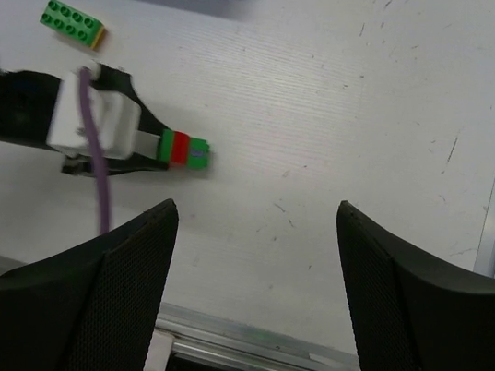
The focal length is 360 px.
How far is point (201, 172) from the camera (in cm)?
42.7
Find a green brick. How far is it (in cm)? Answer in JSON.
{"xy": [69, 21], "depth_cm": 41.2}
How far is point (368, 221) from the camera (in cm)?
11.9
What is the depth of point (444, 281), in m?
0.07
